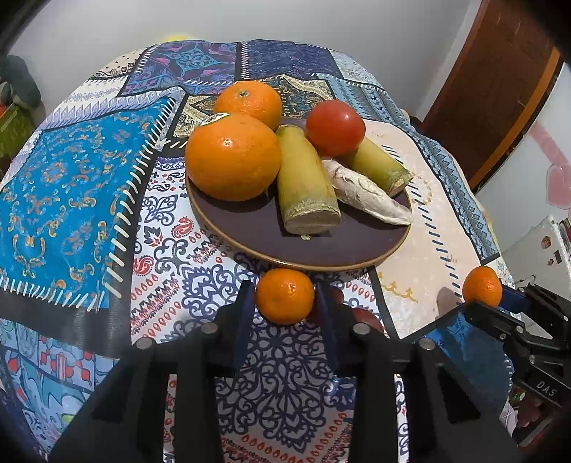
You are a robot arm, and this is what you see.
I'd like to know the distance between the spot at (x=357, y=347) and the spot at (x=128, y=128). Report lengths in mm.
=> 291 millimeters
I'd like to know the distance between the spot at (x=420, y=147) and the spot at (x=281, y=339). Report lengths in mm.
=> 320 millimeters
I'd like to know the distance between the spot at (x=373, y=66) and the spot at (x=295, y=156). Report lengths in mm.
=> 1629 millimeters
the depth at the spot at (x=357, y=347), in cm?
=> 7.0 centimeters
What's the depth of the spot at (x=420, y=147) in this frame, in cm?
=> 27.4 centimeters
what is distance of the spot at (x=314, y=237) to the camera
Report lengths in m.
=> 0.152 meters
